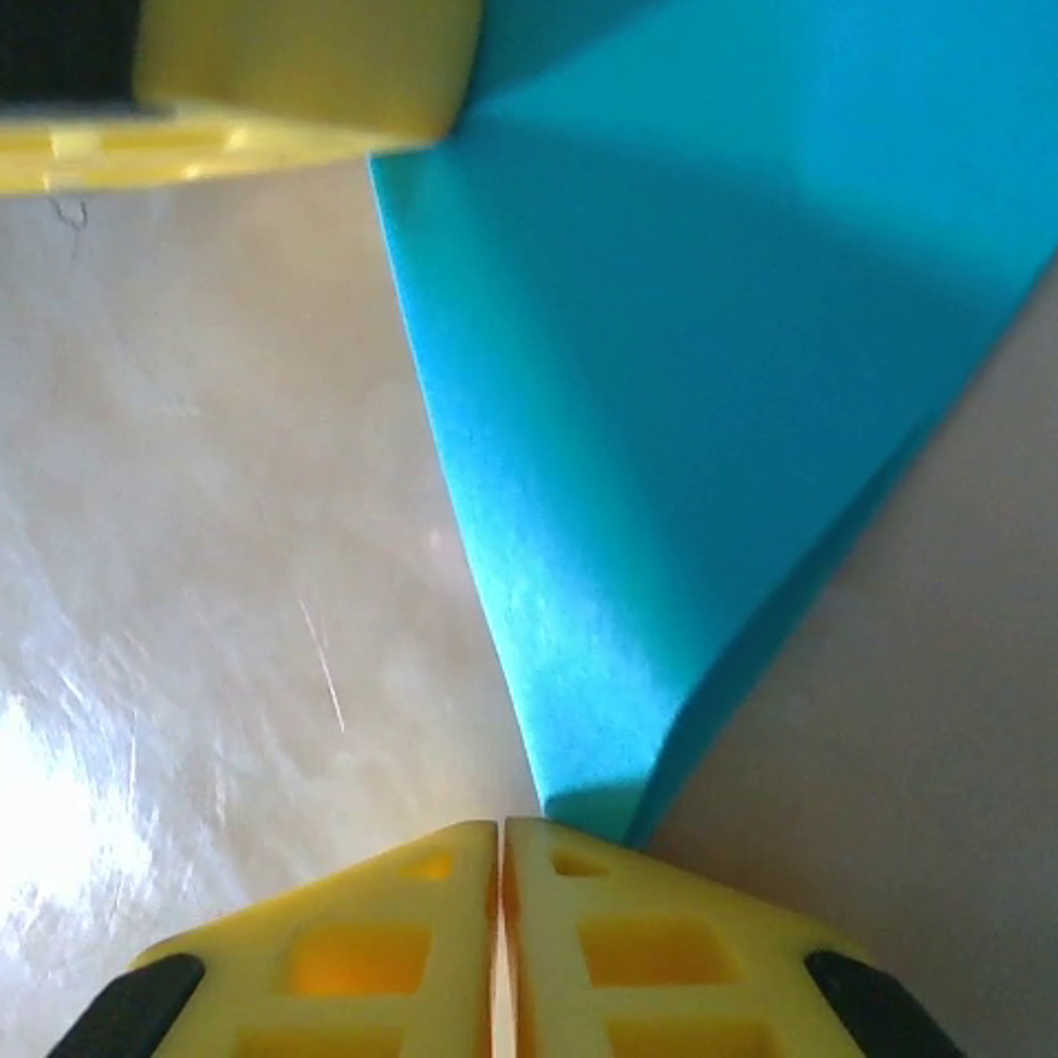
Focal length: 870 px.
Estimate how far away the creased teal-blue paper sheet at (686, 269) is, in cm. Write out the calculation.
Real span ≈ 4.9 cm
Edges: (465, 112), (925, 440)
Apparent span = √((925 − 465)² + (440 − 112)²) = 565 px
Depth = focal length × real span / apparent span = 870 × 4.9 / 565 = 7.5 cm
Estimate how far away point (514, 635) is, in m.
0.088
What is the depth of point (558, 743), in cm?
8.7
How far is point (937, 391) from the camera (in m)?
0.066
